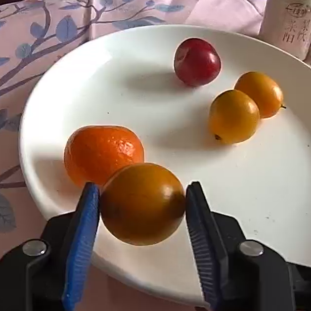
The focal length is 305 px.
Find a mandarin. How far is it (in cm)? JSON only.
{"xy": [102, 152], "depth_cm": 15.3}
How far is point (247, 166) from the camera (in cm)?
20.1
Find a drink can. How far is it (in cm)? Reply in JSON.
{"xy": [291, 15], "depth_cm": 28.4}
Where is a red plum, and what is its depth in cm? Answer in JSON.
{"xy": [197, 62], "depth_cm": 24.1}
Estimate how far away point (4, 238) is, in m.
0.154
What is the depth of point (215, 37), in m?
0.288
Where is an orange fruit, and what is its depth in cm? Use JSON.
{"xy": [143, 204], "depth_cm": 10.8}
